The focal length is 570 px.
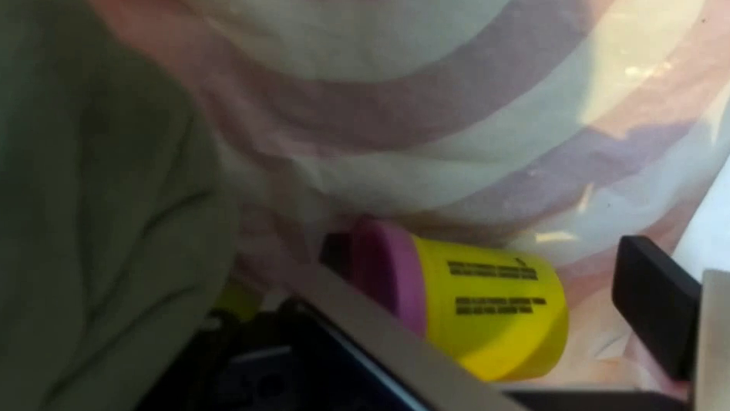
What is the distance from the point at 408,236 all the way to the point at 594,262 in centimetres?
7.4

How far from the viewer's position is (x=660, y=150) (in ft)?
0.518

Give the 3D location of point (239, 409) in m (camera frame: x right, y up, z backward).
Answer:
(-0.019, -0.031, -0.089)

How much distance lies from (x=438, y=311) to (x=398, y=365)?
51mm

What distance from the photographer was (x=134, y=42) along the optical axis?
0.421 ft

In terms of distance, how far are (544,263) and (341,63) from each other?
8.7 centimetres

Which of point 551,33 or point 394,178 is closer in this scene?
point 551,33

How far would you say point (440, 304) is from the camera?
0.139 meters

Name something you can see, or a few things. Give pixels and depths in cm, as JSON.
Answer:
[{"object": "yellow can", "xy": [493, 308], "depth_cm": 14.8}]

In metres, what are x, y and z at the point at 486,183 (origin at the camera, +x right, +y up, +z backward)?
(0.035, 0.006, -0.161)

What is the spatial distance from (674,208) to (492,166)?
0.203 ft

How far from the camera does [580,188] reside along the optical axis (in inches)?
6.48

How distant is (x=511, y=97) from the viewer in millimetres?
144

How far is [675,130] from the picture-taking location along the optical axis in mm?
154

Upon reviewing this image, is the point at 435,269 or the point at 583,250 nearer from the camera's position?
the point at 435,269

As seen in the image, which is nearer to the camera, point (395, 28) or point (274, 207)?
point (395, 28)

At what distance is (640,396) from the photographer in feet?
0.306

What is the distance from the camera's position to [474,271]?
15.0 centimetres
